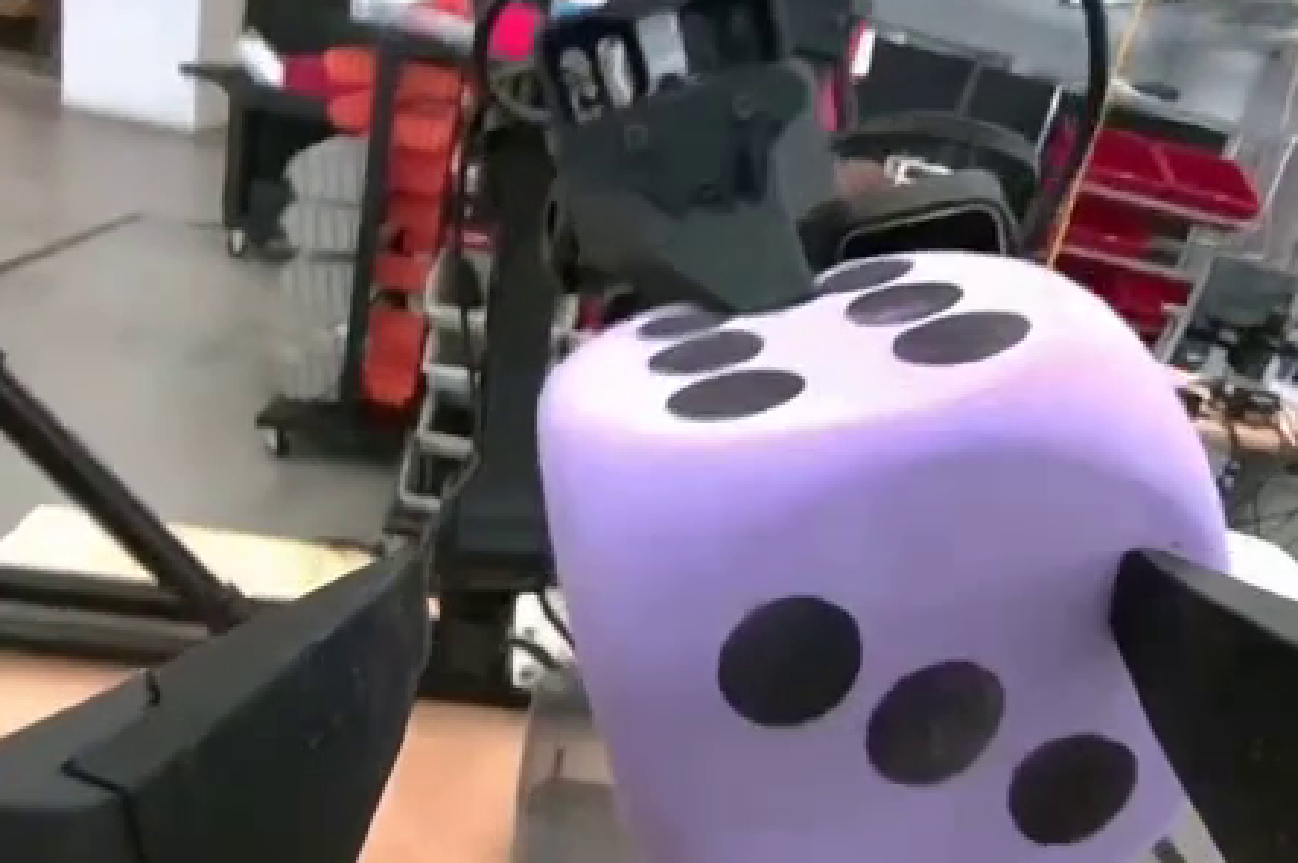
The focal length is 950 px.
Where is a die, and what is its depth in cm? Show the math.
Location: (864, 470)
Opposite edges: (586, 682), (1223, 525)
Apparent span = √((1223 - 586)² + (682 - 525)²) = 656 px
Actual span ≈ 7.8 cm
Depth = focal length × actual span / apparent span = 950 × 7.8 / 656 = 11.3 cm
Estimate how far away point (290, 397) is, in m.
2.793
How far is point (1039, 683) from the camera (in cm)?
11.3
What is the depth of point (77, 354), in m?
2.989
